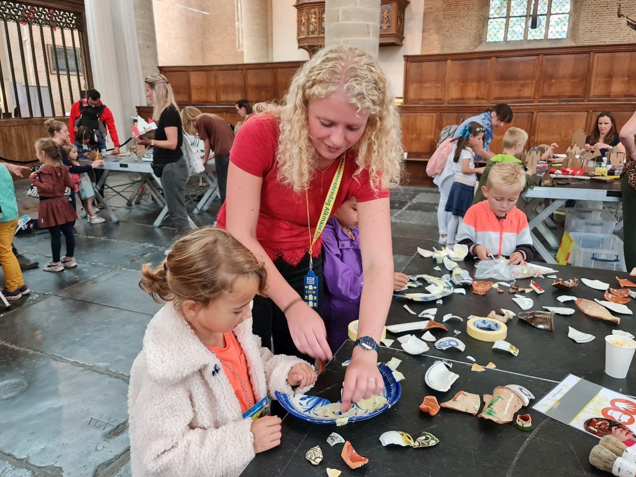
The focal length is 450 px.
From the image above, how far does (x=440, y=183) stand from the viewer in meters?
5.04

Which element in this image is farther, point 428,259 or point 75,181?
point 75,181

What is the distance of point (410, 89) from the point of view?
31.0ft

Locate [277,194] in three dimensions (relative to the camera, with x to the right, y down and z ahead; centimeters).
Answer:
(-14, -16, 157)

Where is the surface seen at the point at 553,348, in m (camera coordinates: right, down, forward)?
(0.75, 0.35, 1.43)

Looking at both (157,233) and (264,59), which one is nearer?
(157,233)

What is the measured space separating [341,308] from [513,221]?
126 cm

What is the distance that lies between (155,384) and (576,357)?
1229 mm

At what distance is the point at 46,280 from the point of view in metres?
4.32

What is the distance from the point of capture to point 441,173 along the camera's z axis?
5043 mm

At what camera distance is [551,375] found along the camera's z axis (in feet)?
4.22

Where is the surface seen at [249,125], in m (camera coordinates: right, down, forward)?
(-0.23, -0.38, 1.49)

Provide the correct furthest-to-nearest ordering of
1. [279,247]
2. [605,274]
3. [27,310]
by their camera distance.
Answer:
[27,310]
[605,274]
[279,247]

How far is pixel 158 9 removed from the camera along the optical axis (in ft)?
54.7

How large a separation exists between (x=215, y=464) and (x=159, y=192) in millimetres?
6347

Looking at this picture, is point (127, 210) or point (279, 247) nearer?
point (279, 247)

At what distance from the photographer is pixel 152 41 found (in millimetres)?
11445

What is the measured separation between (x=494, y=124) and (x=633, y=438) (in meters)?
4.86

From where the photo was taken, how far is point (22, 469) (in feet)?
6.65

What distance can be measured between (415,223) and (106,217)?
4531mm

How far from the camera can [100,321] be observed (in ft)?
11.4

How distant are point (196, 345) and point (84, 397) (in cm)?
189

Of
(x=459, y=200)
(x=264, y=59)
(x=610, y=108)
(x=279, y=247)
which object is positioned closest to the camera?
(x=279, y=247)
